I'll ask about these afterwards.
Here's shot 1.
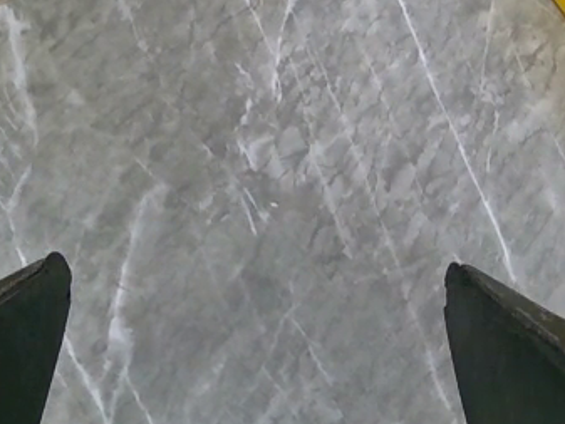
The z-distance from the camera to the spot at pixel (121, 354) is 14.8 inches.
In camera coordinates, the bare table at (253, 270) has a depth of 15.9 inches.
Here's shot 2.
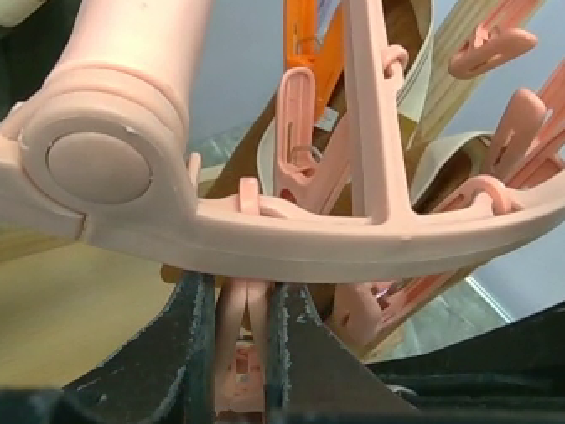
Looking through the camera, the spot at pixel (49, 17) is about 15.2 inches away.
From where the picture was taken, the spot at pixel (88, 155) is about 3.9 inches away.
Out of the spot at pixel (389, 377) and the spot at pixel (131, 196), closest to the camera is the spot at pixel (131, 196).
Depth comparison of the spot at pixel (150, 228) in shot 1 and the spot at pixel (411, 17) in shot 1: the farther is the spot at pixel (411, 17) in shot 1.
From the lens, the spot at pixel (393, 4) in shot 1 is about 18.0 inches away.
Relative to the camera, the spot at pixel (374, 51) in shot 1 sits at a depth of 17.6 inches.
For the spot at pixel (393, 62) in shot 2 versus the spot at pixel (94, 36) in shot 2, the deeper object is the spot at pixel (393, 62) in shot 2.
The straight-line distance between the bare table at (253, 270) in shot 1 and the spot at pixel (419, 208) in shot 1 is 4.7 inches.
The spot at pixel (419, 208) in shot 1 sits 17.2 inches from the camera.
